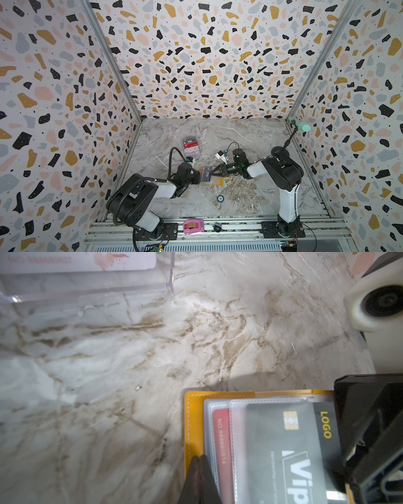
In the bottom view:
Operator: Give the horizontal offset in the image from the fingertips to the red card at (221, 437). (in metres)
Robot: 0.016 m to the right
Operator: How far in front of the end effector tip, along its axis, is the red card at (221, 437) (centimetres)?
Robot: ~0.9 cm
